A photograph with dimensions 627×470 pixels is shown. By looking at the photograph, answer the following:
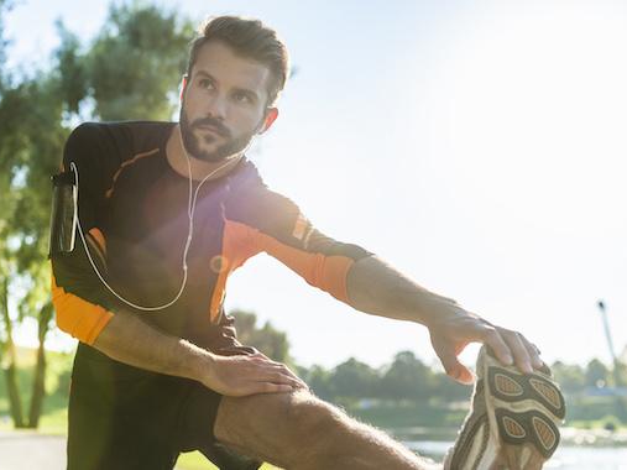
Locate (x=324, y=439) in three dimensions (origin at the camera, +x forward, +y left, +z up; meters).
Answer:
(1.83, -0.04, -0.66)

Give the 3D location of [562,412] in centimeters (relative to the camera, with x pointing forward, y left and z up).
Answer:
(154, -67, -48)

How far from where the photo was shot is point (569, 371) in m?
66.1

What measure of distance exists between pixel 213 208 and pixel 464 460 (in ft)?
5.88

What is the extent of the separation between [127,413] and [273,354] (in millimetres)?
54804

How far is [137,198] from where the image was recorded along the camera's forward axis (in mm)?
2834

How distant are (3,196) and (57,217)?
1557 centimetres

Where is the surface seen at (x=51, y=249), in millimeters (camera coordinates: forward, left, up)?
(2487, 1179, -64)

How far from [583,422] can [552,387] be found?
79945 mm

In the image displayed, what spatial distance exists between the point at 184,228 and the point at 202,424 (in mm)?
1017

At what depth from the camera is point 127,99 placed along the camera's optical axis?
658 inches

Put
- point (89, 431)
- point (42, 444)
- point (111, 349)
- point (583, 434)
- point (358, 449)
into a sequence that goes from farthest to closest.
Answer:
point (583, 434) > point (42, 444) > point (89, 431) > point (111, 349) > point (358, 449)

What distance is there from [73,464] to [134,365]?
0.78 metres

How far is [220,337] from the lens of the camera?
2775mm

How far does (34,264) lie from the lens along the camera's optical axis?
22.2 m

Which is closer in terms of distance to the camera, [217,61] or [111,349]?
[111,349]

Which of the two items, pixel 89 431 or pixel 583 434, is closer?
pixel 89 431

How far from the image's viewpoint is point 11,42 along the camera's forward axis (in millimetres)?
15517

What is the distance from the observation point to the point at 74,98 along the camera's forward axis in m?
17.2

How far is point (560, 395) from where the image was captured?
5.13ft

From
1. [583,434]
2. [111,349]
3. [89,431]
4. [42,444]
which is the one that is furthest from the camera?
[583,434]

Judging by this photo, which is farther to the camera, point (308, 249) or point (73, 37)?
point (73, 37)

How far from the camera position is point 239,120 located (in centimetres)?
283
